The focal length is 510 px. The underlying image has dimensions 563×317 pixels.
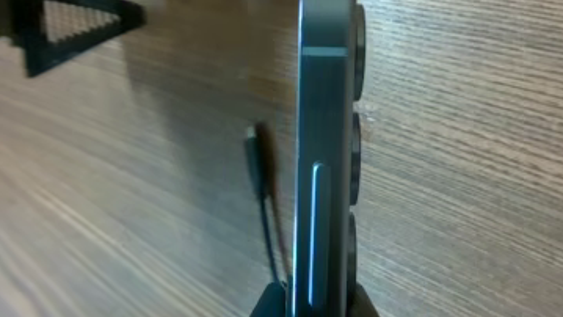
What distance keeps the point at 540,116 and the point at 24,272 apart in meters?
0.452

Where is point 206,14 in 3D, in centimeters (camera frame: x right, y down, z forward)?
(-4.3, -8.4, 29.6)

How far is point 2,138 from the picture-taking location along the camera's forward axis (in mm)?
478

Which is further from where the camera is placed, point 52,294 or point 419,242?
point 52,294

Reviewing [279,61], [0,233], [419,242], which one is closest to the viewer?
[419,242]

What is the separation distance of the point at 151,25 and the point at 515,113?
231 millimetres

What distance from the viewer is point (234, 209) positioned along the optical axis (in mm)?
298

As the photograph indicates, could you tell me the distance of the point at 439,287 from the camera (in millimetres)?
224

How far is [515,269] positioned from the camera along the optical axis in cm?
20.1

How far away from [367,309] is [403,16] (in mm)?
168

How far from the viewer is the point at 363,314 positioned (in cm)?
7.9

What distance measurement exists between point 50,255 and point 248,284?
224 millimetres

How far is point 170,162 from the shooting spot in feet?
1.086

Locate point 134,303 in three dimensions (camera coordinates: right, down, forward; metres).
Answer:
(-0.102, 0.101, 0.373)

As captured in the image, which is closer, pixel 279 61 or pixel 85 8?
pixel 279 61

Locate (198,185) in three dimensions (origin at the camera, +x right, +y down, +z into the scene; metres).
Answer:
(-0.050, 0.016, 0.316)

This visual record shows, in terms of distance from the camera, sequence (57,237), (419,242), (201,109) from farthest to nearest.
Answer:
1. (57,237)
2. (201,109)
3. (419,242)

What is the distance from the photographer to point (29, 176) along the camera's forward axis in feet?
1.485

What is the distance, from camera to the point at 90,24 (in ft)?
1.033

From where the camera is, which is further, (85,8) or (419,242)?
(85,8)

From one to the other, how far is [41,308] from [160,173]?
0.709 ft

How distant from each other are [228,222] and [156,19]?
0.448 ft

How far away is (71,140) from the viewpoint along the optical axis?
404 millimetres
